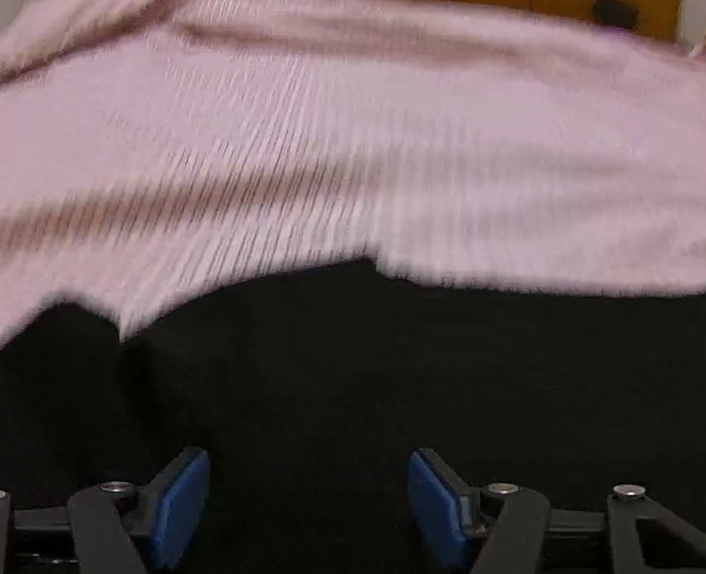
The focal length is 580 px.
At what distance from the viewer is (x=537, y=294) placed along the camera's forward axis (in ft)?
1.004

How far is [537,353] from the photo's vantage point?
262 millimetres

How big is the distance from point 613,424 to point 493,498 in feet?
0.479

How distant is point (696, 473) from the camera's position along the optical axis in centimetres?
20.1

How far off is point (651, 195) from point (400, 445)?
355 mm

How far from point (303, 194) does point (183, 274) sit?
0.114 metres

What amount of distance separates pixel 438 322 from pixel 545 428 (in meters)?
0.079

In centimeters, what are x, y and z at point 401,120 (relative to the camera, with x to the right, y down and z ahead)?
(4.7, -15.8, 53.0)

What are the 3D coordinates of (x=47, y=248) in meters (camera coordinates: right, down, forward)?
(-0.184, -0.026, 0.315)

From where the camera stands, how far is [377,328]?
268mm

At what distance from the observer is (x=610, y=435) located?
218 mm

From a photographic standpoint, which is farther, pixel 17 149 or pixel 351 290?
pixel 17 149

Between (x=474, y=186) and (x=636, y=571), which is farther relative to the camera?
(x=474, y=186)

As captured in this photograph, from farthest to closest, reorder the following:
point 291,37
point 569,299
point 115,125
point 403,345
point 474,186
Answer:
point 291,37 > point 115,125 > point 474,186 > point 569,299 > point 403,345

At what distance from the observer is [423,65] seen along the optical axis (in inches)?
31.12

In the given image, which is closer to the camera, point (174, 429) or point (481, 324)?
point (174, 429)

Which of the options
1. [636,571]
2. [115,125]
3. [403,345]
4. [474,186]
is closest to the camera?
[636,571]

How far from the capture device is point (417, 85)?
0.670 metres

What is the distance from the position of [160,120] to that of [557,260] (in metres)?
0.378

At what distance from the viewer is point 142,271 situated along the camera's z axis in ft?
0.983

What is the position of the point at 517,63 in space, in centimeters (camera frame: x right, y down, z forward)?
(26.9, -36.1, 85.6)

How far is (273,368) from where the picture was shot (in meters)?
0.238

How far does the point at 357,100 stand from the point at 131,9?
541 mm
